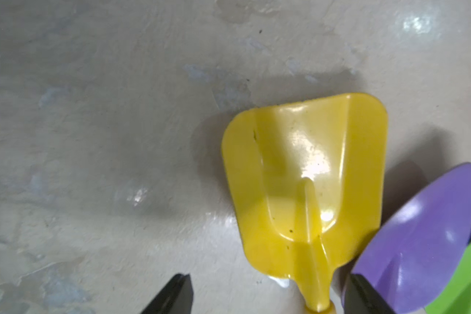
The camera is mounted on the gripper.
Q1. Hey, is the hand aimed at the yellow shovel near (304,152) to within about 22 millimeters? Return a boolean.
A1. False

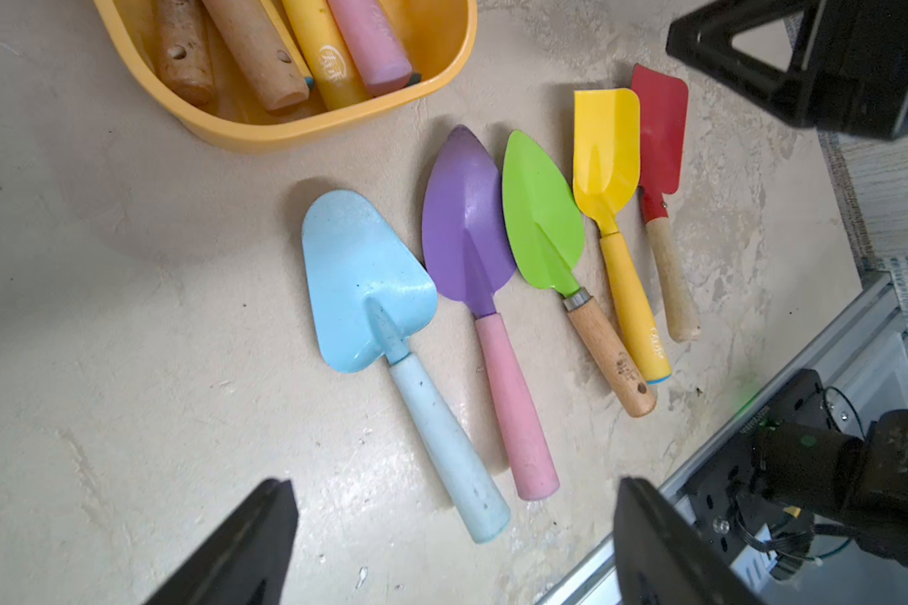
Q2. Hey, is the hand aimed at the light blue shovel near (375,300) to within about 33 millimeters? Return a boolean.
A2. False

